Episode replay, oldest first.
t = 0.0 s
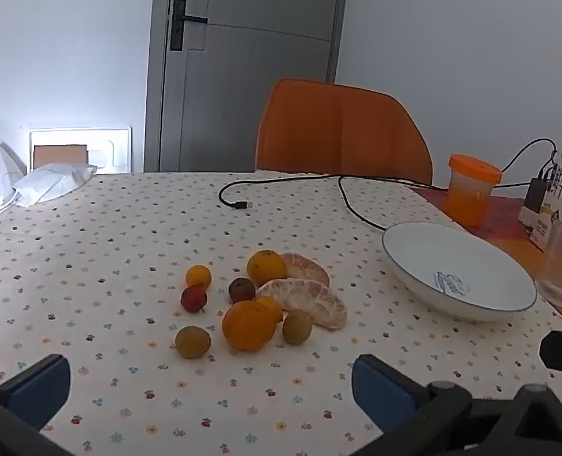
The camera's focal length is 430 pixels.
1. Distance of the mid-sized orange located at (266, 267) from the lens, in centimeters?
42.2cm
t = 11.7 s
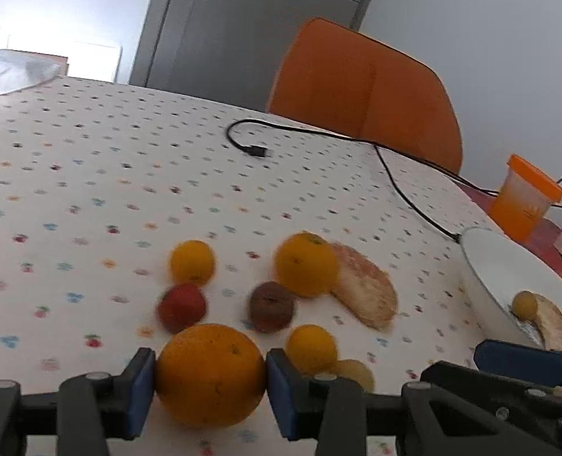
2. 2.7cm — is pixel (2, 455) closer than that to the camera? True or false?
false
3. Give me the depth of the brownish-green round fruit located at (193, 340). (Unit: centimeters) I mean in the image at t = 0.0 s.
31.6cm
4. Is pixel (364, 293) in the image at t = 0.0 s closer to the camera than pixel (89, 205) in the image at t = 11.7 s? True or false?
false
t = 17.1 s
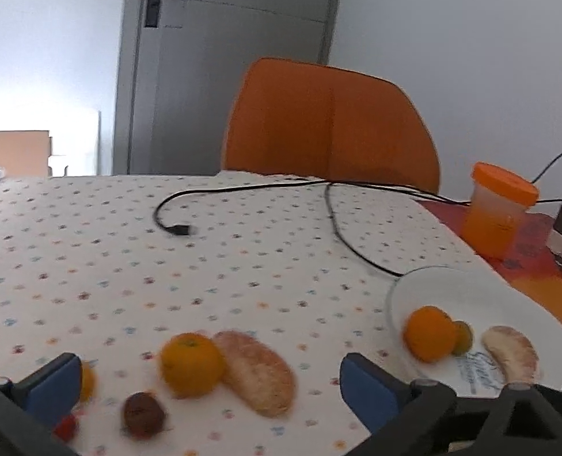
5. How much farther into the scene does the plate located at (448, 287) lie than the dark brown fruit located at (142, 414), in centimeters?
17.4cm
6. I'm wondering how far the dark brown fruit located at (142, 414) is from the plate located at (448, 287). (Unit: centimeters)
29.0cm
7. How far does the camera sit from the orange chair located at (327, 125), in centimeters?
84.5cm
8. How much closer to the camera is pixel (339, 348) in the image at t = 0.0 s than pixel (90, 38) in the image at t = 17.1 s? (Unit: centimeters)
103.9cm
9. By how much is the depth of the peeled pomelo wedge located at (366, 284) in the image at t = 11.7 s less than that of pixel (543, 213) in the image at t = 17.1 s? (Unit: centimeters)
62.7cm
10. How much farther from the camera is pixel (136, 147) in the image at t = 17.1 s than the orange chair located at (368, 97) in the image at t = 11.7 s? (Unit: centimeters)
81.5cm
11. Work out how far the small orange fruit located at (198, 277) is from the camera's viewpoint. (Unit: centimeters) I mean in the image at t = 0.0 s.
40.0cm
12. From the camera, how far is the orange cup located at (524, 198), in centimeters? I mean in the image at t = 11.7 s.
54.3cm
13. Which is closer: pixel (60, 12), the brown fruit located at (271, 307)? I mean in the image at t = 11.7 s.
the brown fruit located at (271, 307)
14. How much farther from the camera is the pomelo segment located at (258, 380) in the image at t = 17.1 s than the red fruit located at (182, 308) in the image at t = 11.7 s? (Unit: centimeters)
6.4cm
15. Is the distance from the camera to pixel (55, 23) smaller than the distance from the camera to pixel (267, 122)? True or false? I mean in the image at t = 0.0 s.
false
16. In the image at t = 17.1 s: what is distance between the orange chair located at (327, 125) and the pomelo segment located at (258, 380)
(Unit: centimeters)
67.4cm
